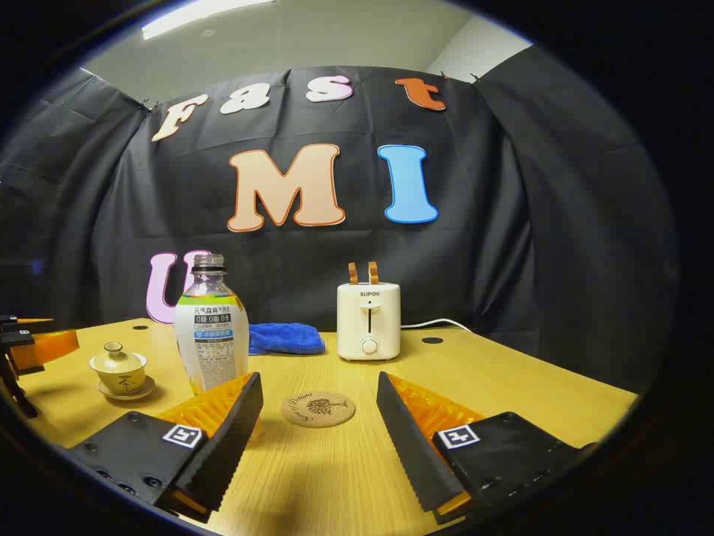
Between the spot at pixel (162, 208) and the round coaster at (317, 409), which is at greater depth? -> the spot at pixel (162, 208)
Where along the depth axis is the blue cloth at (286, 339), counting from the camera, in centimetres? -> 53.1 centimetres
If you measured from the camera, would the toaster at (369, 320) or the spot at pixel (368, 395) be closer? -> the spot at pixel (368, 395)
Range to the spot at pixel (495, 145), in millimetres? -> 650 millimetres
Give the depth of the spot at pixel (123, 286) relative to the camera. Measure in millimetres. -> 725 millimetres
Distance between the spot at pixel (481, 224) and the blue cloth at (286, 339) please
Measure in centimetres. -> 66.7 centimetres
